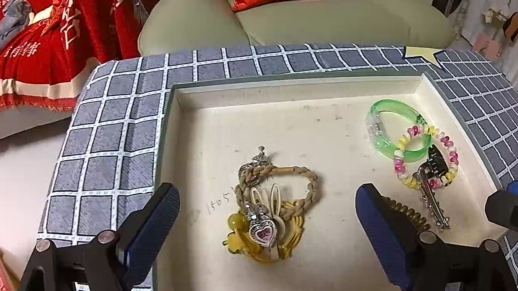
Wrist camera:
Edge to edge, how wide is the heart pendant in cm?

1.8

